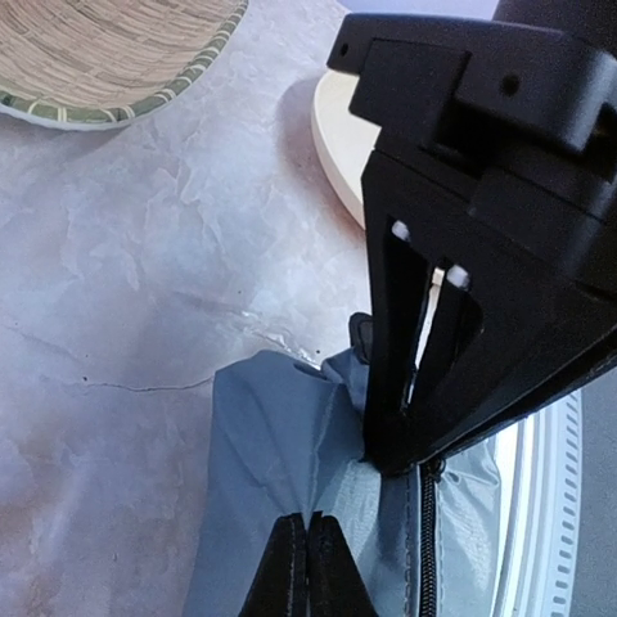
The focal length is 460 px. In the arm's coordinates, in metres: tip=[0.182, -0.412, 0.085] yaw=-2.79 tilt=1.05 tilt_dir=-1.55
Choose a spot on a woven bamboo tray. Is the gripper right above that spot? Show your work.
Woven bamboo tray: at (82, 64)
Where the gripper would land: (209, 536)
Offset right in the image ~ -0.100 m
Offset up in the image ~ 0.222 m
Image right, in the arm's axes = (cos(yaw), sin(yaw)) = (cos(-2.79), sin(-2.79)) = (-0.939, -0.344)
Image up, in the arm's axes = (-sin(yaw), cos(yaw)) = (0.344, -0.939)
Move = offset right * image right + offset up * image up = -0.100 * (-0.939, -0.344) + 0.222 * (0.344, -0.939) = (0.170, -0.174) m
Target = tip + move = (0.182, -0.412) + (0.170, -0.174) = (0.352, -0.586) m
Length of the move = sqrt(0.170**2 + (-0.174)**2) = 0.243 m
Lined up (within 0.02 m)? 0.243 >= 0.02, so no
